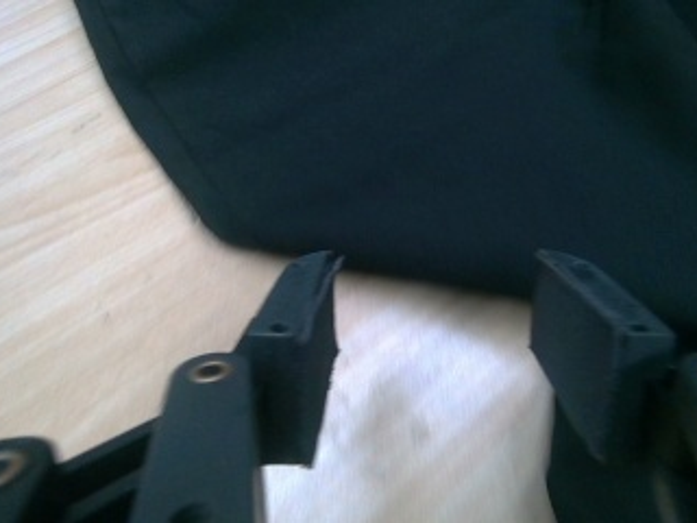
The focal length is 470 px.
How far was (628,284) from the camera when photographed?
0.458ft

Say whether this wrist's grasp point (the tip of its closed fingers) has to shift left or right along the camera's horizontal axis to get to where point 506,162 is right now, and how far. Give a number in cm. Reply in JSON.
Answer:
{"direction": "right", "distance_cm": 4.1}

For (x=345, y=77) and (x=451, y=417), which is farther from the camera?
(x=345, y=77)

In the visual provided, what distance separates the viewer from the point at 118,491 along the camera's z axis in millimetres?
63

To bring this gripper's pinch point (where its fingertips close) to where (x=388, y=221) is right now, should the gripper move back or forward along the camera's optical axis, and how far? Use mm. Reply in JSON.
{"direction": "forward", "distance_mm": 57}

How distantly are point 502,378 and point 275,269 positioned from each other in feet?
0.28

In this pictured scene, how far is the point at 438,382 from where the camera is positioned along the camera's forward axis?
0.14 metres

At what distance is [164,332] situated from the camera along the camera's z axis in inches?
6.55

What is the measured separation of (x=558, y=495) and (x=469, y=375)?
42 millimetres

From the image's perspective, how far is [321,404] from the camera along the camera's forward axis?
0.284 feet

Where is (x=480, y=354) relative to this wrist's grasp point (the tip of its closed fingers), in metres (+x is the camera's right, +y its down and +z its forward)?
(0.023, 0.022, 0.034)

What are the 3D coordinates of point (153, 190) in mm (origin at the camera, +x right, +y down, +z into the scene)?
(-78, -28, 196)

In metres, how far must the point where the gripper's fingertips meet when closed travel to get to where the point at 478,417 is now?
0.05

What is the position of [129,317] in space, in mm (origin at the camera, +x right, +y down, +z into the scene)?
(-76, 19, 171)

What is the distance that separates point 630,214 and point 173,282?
6.41 inches

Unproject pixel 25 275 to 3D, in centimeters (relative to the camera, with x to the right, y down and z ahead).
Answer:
(-12.1, 0.5, 18.6)

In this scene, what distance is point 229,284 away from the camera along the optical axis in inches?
6.73

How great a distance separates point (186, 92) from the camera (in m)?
0.21

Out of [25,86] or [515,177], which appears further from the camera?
[25,86]

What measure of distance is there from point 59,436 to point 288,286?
11.4 centimetres

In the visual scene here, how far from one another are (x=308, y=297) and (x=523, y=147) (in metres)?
0.13

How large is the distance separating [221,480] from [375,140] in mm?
156

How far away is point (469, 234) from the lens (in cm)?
16.1

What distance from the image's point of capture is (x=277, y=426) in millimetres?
76

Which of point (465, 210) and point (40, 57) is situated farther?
point (40, 57)
